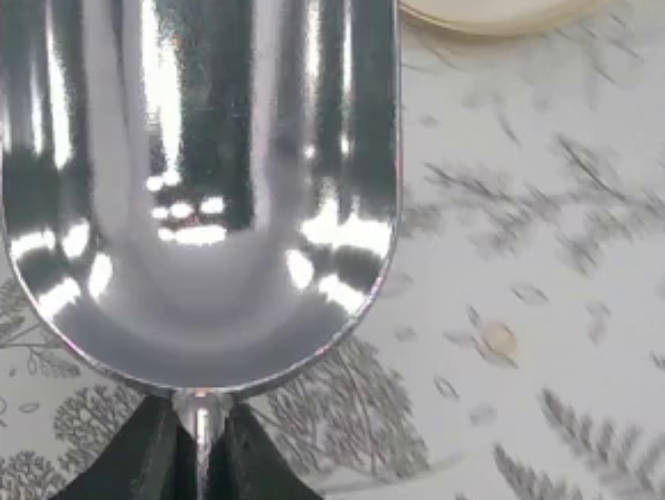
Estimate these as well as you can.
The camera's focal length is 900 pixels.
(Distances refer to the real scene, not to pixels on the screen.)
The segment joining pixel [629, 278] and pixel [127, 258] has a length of 16 cm.
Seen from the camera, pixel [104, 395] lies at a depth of 26 cm.
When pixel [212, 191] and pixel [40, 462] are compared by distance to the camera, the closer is pixel [212, 191].
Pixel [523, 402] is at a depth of 25 cm.
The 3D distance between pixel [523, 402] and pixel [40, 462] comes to 14 cm.
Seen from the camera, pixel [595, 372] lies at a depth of 24 cm.
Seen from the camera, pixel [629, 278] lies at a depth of 24 cm.
